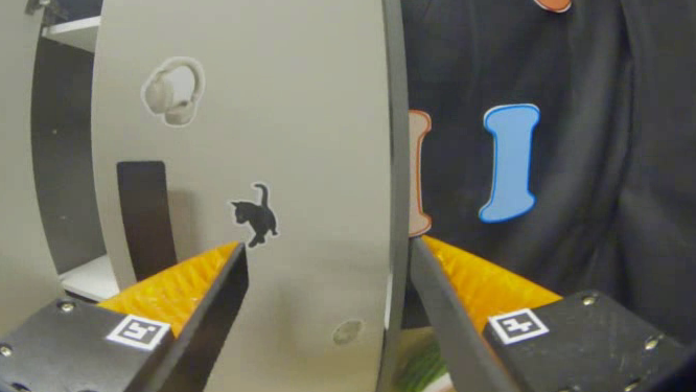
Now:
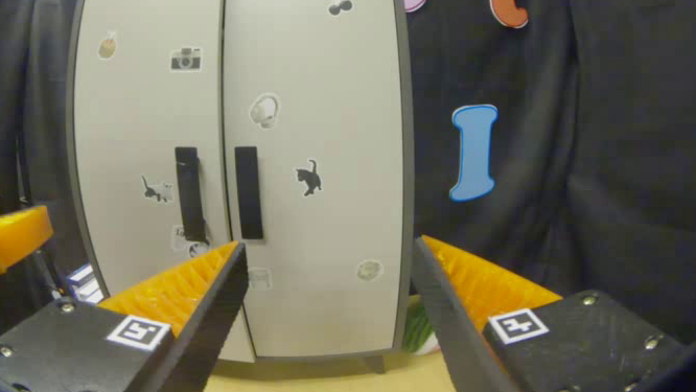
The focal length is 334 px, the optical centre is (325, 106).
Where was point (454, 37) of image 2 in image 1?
[483, 22]
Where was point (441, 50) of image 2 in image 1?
[469, 37]
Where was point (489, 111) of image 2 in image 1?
[529, 112]
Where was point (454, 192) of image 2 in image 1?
[485, 212]
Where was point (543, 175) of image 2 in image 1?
[592, 189]
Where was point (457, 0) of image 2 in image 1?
out of view
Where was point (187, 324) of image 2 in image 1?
on the gripper
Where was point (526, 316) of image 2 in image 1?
on the gripper
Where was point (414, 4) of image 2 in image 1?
out of view
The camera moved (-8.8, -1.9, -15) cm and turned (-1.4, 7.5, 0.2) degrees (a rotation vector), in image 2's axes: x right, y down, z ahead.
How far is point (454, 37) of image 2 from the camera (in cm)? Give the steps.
Same point in image 1: (483, 22)
Lens distortion: too large to triangulate
Depth by eye ≈ 88.2 cm
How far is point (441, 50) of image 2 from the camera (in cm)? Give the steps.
Same point in image 1: (469, 37)
Lens distortion: too large to triangulate
Depth by eye ≈ 87.6 cm
